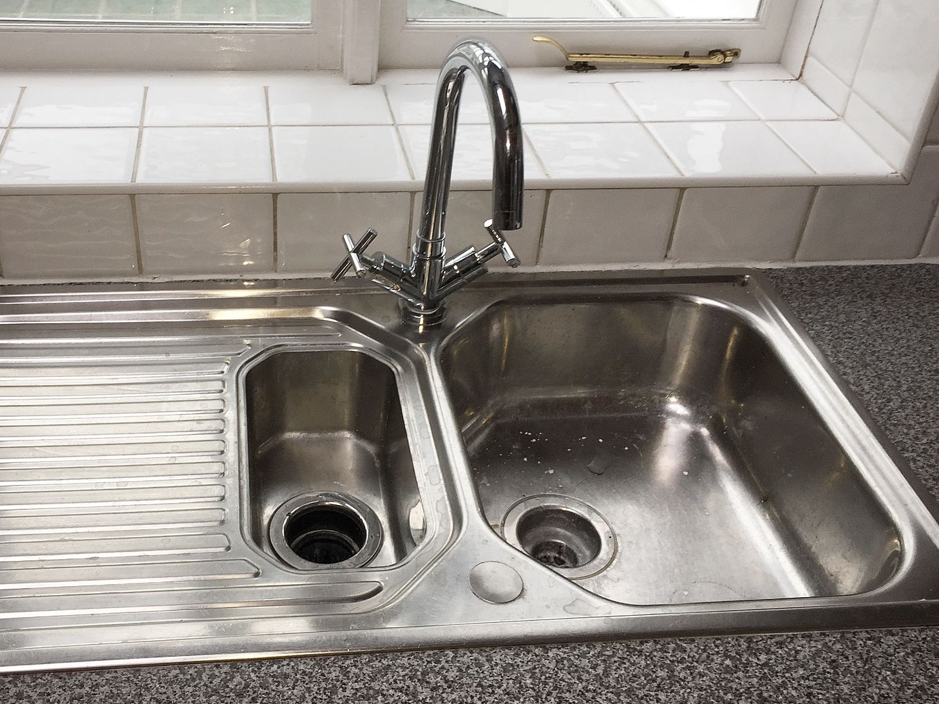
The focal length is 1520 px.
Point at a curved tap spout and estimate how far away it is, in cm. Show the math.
Position in the image: (431, 225)
Edge pixels: (409, 322), (500, 57)
Apparent size = sqrt((500 - 409)**2 + (322 - 57)**2) = 280 px
Physical size ~ 26.6 cm
Depth = focal length * physical size / apparent size = 1520 * 26.6 / 280 = 144.4 cm
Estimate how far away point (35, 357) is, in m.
1.528
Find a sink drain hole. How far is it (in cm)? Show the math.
Position in the image: (561, 534)
Edge pixels: (508, 513), (613, 555)
Apparent size = sqrt((613 - 508)**2 + (555 - 513)**2) = 113 px
Physical size ~ 11.6 cm
Depth = focal length * physical size / apparent size = 1520 * 11.6 / 113 = 156.0 cm
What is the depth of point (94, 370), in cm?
152.1
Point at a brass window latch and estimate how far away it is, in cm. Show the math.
Position in the image: (643, 58)
Edge pixels: (534, 38), (737, 58)
Apparent size = sqrt((737 - 534)**2 + (58 - 38)**2) = 204 px
Physical size ~ 24.1 cm
Depth = focal length * physical size / apparent size = 1520 * 24.1 / 204 = 179.6 cm
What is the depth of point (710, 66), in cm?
180.7
